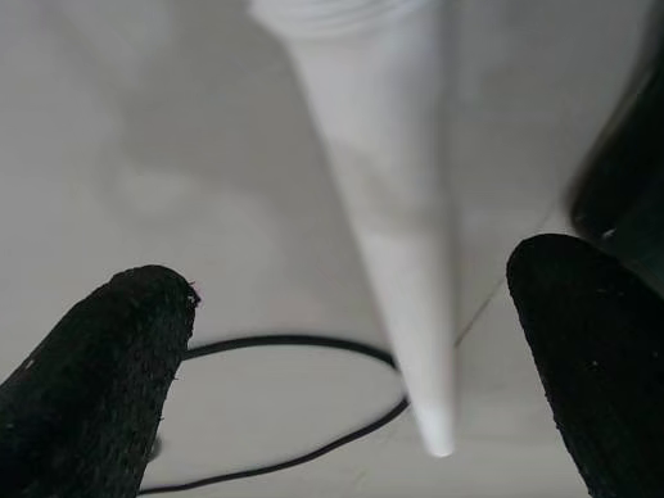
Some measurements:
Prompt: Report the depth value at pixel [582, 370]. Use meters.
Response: 0.075 m

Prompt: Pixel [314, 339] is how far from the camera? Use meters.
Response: 0.243 m

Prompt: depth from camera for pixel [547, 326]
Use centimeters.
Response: 8.5 cm

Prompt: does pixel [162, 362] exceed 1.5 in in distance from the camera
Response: yes

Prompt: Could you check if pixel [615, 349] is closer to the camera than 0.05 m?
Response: no

